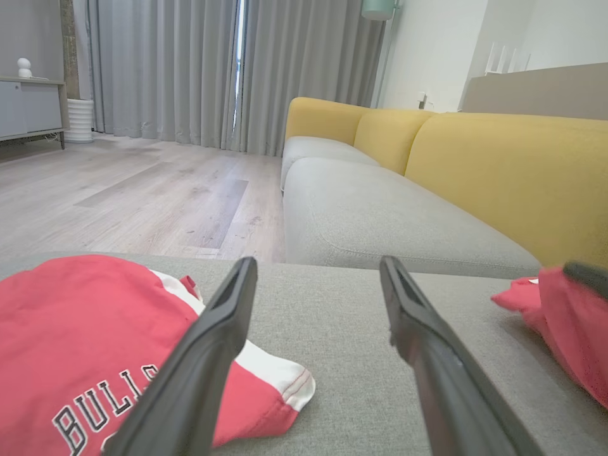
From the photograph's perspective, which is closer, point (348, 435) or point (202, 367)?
point (202, 367)

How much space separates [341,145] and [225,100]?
5.635 feet

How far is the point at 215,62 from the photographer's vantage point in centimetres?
324.9

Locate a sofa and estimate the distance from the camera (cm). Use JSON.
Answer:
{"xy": [544, 170], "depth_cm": 77.9}

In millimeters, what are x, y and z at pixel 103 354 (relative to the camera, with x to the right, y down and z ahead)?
(-128, 81, 196)

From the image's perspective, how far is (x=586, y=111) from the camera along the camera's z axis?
3.262ft

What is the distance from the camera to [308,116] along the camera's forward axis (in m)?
2.692

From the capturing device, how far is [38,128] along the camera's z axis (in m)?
2.128

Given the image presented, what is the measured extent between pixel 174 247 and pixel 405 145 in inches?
49.28

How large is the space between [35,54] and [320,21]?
249.1 cm

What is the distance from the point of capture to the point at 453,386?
0.059 metres

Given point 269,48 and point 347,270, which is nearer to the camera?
point 347,270

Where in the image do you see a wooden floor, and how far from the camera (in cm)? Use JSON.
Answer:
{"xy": [68, 202], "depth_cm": 147.9}

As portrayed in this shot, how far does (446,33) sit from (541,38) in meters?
0.610

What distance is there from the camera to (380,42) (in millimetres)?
3291

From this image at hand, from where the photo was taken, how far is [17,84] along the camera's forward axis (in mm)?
1897

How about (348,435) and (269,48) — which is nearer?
(348,435)

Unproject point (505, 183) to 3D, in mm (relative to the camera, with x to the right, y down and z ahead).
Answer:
(608, -135, 907)

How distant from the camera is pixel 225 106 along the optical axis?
3404mm
